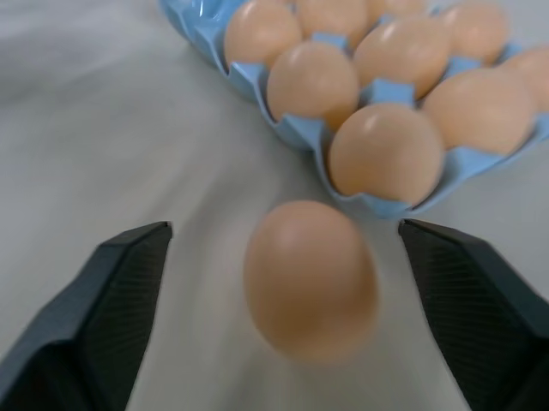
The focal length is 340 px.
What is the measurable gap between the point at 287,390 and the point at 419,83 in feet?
0.49

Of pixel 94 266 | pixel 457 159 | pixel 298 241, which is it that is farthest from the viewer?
pixel 457 159

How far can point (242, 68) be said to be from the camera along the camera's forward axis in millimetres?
176

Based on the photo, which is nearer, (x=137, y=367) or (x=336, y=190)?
(x=137, y=367)

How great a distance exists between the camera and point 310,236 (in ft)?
0.33

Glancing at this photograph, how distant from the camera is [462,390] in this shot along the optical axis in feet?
0.23

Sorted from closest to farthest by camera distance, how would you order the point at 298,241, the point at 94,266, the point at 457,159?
1. the point at 94,266
2. the point at 298,241
3. the point at 457,159

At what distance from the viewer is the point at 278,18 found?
17.7cm

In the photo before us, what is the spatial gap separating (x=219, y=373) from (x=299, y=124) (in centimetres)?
10.3

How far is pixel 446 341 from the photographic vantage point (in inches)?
2.98

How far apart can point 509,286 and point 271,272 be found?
5.6 centimetres

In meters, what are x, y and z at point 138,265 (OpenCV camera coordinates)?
(-0.029, 0.014, 0.075)

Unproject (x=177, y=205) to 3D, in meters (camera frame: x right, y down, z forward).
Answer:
(-0.042, 0.000, 0.156)

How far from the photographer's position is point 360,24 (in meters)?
0.19

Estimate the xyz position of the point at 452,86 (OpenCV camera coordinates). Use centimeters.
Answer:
(8.2, -5.3, 14.9)

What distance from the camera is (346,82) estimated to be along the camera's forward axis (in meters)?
0.15

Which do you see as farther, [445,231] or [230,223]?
[230,223]

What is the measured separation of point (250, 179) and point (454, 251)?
0.353 feet

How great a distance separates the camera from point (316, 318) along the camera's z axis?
0.296 ft

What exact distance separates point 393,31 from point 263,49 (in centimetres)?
6.5

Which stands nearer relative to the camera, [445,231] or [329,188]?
[445,231]

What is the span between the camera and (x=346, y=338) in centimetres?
9.3

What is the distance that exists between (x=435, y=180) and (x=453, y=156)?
2.1cm
